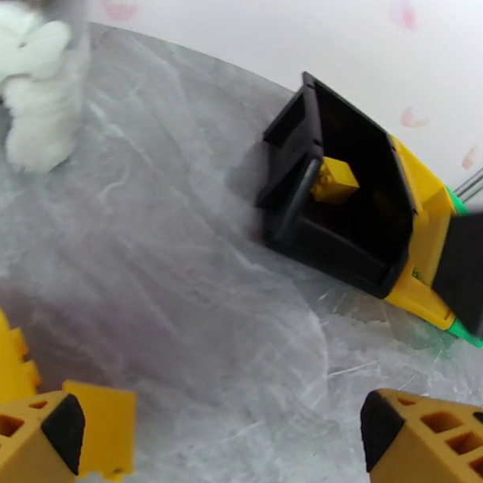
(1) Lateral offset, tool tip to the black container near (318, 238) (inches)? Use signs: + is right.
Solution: +2.5
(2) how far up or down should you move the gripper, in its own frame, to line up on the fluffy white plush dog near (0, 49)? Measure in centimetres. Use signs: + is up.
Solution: +12.2
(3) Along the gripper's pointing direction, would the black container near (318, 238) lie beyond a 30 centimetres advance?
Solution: No
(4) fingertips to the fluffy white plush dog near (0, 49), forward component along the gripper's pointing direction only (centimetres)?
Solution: 8.9
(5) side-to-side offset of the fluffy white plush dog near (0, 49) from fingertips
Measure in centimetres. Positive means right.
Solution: -11.5
